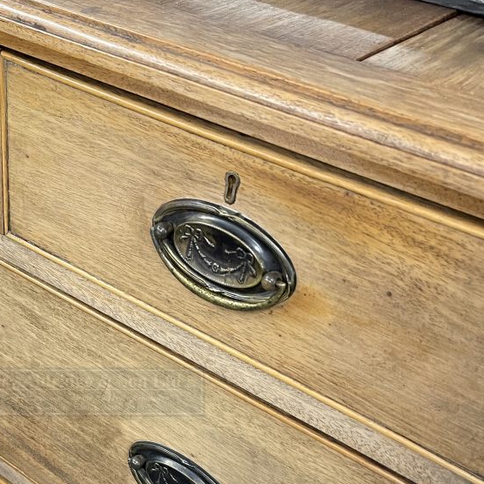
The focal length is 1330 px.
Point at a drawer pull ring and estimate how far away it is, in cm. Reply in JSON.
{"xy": [222, 256], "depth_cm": 84.3}
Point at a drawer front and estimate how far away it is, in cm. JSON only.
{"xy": [105, 401], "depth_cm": 99.5}
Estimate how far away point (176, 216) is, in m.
0.849
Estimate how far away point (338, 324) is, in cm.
81.2
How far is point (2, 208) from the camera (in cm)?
97.3
